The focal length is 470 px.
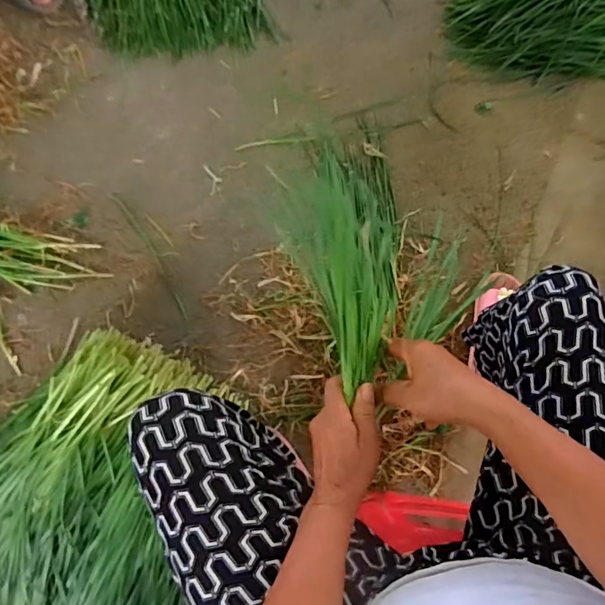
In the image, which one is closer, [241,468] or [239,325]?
[241,468]

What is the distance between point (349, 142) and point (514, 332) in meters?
0.691

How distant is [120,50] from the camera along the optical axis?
45.38 inches

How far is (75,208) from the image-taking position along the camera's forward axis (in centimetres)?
101.2

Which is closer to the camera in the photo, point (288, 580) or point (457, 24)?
point (288, 580)

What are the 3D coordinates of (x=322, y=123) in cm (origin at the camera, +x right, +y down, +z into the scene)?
(5.4, -38.0, 104.0)

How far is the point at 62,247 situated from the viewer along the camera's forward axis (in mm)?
978

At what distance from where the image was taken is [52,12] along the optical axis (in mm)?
1209

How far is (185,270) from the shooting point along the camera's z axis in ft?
3.099

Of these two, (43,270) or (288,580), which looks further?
(43,270)

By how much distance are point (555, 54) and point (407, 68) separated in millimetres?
330

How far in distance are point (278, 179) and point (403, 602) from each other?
824 millimetres

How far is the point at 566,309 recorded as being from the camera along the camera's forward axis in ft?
1.325

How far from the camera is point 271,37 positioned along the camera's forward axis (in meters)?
1.146

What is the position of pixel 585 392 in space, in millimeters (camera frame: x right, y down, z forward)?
(251, 80, 375)

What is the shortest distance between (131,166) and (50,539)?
701mm

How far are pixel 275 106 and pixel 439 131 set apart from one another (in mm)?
363

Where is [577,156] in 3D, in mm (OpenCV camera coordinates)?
(593, -309, 949)

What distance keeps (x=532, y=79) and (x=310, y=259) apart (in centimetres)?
67.6

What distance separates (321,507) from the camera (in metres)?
0.391

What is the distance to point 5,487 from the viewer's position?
2.281 feet

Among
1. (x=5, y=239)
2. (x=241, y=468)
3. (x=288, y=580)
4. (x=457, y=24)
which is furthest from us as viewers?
(x=457, y=24)

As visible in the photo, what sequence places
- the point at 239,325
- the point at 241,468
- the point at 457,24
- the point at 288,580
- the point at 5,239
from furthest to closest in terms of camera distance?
the point at 457,24, the point at 5,239, the point at 239,325, the point at 241,468, the point at 288,580
